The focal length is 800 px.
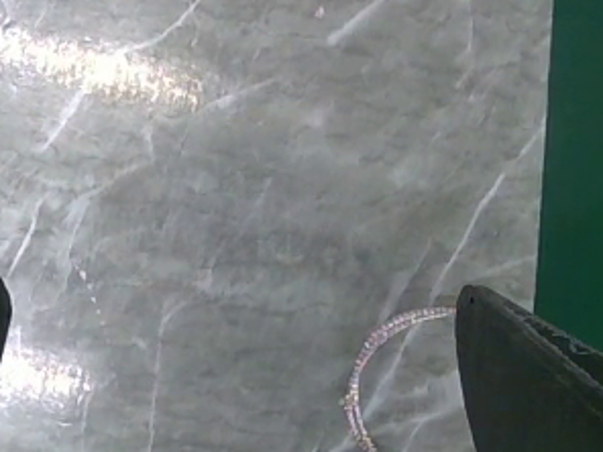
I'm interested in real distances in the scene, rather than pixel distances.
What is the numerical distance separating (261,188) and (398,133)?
0.170ft

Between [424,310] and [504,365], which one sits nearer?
[504,365]

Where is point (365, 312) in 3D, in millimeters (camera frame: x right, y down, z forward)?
(22, 31, 286)

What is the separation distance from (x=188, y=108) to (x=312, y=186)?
0.165 feet

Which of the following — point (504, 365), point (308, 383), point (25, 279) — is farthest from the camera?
point (308, 383)

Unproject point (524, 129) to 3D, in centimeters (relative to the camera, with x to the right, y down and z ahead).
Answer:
(8.0, -3.5, 28.9)

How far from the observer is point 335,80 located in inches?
10.84

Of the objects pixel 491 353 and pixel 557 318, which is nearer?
pixel 491 353

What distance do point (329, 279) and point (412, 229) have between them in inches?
1.37

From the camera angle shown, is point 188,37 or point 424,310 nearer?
point 188,37

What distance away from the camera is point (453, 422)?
0.971ft

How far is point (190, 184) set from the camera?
0.271 metres

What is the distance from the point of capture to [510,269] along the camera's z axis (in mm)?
293

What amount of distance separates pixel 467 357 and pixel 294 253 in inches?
5.54

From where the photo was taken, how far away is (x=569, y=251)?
0.272 m

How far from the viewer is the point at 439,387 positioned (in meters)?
0.293

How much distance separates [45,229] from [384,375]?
0.129 meters

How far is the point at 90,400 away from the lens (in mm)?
273

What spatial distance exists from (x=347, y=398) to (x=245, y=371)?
0.125ft

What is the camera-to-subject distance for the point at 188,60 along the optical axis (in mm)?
266

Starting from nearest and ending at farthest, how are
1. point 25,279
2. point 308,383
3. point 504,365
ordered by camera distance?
point 504,365, point 25,279, point 308,383

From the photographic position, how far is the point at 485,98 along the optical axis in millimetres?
285

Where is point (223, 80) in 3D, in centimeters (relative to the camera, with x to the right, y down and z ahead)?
(-2.7, -5.0, 26.9)
